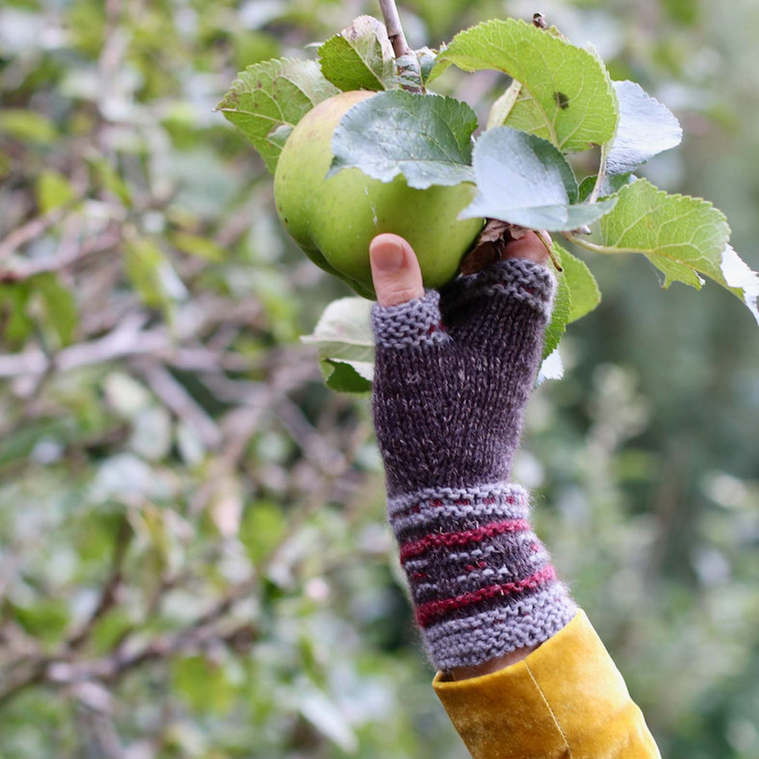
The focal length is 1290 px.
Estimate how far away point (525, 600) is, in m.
0.58
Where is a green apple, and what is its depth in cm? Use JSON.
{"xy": [363, 207], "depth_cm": 57.1}
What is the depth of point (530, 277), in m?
0.59
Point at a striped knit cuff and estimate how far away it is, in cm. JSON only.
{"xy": [478, 573], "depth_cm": 57.8}
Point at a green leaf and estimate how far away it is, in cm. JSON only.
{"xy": [544, 81], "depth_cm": 55.2}
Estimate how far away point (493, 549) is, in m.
0.58
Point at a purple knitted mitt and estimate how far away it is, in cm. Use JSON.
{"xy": [466, 462], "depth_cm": 58.8}
